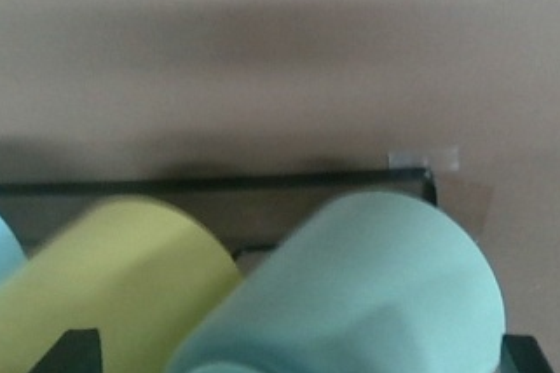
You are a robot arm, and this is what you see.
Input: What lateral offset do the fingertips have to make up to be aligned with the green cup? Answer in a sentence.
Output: The sideways correction needed to align the end effector with the green cup is 0.6cm right.
